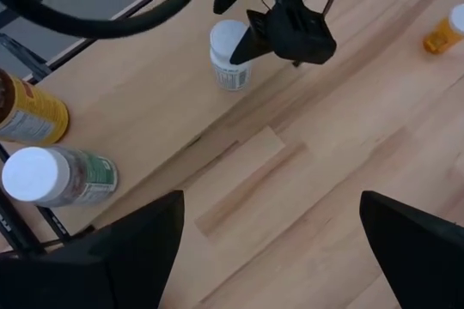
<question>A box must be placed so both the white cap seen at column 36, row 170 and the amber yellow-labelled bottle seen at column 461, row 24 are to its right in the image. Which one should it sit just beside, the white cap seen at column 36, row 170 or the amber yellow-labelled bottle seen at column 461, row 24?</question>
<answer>the white cap</answer>
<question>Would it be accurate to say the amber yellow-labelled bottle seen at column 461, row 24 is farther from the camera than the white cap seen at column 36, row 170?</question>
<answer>yes</answer>
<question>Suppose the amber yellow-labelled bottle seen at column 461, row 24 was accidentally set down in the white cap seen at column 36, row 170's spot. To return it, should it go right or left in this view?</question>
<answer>right</answer>
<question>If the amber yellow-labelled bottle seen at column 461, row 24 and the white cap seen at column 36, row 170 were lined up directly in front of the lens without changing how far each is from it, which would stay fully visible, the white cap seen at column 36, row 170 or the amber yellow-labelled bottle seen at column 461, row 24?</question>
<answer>the white cap</answer>
